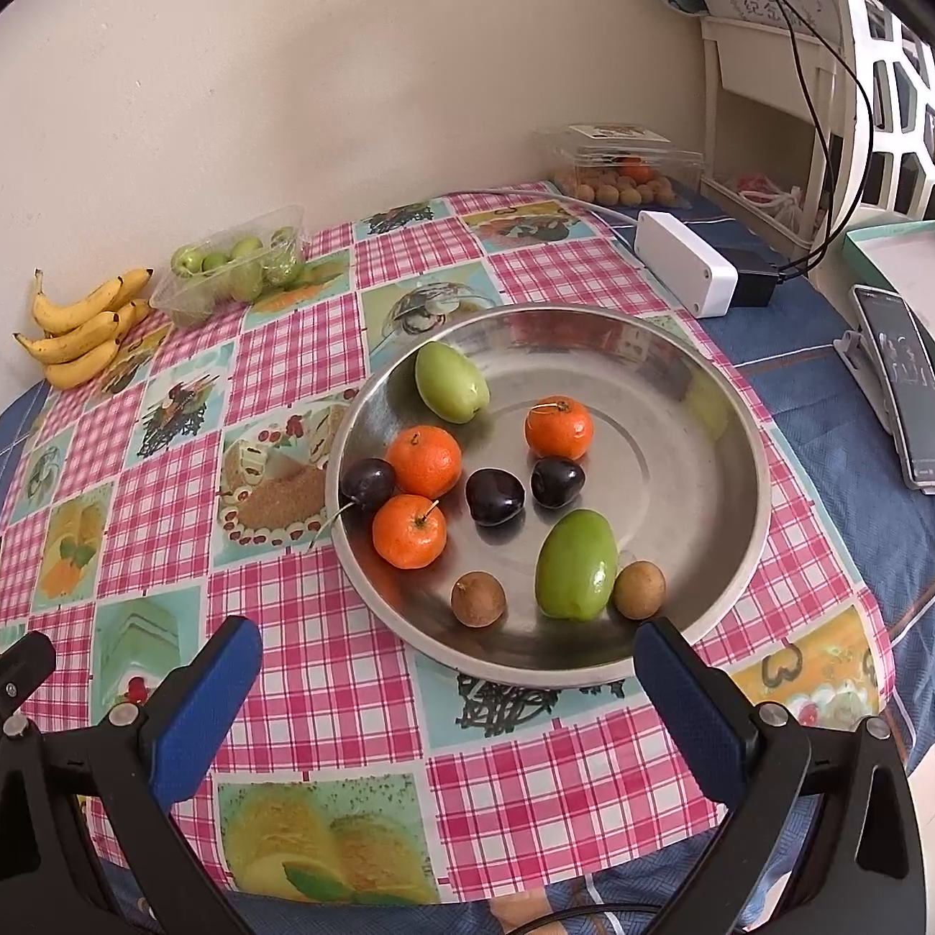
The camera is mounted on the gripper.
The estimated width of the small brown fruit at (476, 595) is 2.4cm.
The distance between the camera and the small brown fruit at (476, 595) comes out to 18.8cm.
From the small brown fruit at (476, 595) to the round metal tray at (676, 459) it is 13.9cm.
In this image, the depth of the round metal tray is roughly 22.5cm.
